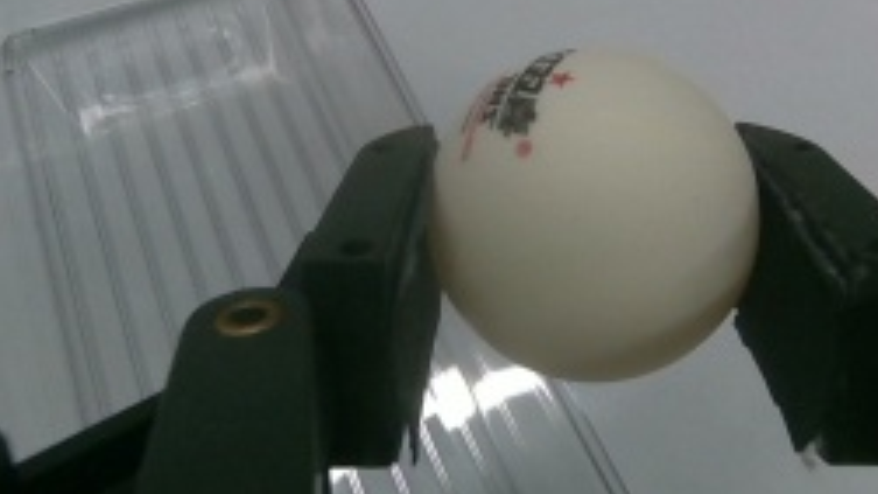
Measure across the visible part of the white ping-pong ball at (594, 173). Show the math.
Real size ≈ 3.7 cm
Endpoints: (594, 50), (594, 380)
Apparent size = 380 − 50 = 330 px
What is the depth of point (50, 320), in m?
0.206
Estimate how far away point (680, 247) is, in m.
0.070
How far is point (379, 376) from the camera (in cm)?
7.5
